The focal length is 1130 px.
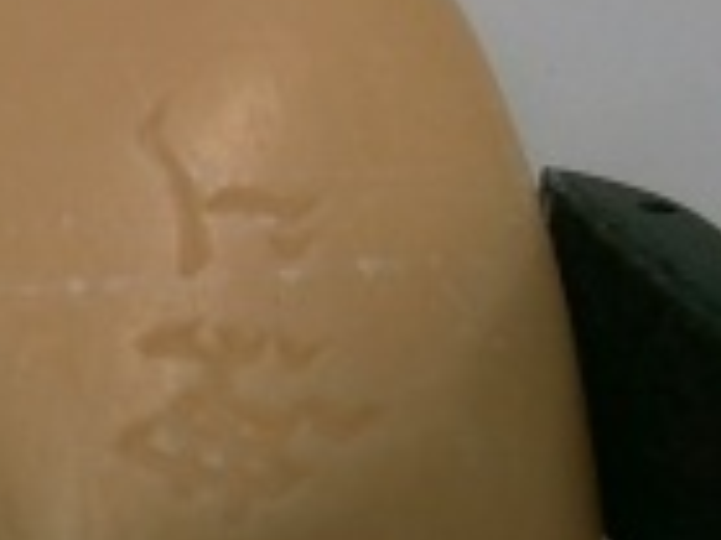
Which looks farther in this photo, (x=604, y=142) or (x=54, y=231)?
(x=604, y=142)

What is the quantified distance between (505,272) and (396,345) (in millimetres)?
11

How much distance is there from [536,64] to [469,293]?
0.049 m

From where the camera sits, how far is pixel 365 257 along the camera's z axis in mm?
78

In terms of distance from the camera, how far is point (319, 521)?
72 mm

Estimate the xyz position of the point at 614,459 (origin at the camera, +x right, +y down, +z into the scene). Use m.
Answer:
(0.018, 0.014, 0.090)

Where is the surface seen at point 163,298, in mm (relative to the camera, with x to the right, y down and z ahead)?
(-13, 2, 74)

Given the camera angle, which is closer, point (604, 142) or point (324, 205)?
point (324, 205)

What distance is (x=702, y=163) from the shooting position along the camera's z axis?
0.124 m

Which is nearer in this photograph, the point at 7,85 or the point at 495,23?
the point at 7,85

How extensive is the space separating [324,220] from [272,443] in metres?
0.016

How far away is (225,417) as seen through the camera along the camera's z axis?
72 millimetres

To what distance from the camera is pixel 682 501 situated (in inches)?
3.30

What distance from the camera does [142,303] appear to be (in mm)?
73

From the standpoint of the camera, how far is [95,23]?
0.264 feet

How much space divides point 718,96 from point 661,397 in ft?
0.172

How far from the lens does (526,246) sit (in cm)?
8.8

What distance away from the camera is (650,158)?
123 mm

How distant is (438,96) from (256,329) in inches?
0.95

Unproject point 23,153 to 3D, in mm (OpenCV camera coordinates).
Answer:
(-23, -8, 76)
